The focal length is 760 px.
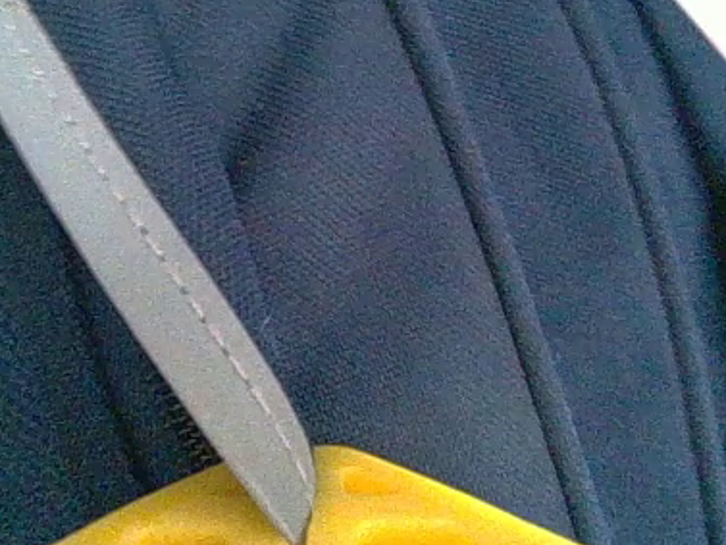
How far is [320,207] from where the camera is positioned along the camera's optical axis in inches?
4.35

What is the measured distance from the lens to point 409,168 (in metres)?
0.121

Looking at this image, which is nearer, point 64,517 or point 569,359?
point 64,517

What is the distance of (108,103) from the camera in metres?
0.084

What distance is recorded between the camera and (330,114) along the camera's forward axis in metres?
0.114

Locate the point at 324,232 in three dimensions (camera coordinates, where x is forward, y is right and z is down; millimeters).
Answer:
(110, -6, -6)

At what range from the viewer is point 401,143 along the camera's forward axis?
4.77 inches

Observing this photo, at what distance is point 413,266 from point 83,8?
0.198 ft

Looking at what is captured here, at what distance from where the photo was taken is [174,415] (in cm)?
8.7

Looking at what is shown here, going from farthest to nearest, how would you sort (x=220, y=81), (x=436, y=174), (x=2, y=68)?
(x=436, y=174), (x=220, y=81), (x=2, y=68)

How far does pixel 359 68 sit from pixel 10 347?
0.066m

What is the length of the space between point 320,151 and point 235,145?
0.014m

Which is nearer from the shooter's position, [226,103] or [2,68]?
[2,68]

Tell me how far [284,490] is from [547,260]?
0.257 ft

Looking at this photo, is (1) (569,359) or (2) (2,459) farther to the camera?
(1) (569,359)

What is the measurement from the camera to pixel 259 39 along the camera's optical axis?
4.27 inches

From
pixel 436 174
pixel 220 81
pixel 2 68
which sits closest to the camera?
pixel 2 68

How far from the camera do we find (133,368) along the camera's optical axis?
86 mm

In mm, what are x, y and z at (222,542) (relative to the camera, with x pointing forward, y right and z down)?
(73, -13, 25)

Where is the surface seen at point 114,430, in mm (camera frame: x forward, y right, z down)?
(88, -29, 18)

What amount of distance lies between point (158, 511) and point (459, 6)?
0.333 ft

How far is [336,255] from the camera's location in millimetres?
111

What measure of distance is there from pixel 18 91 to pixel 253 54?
4.0 cm
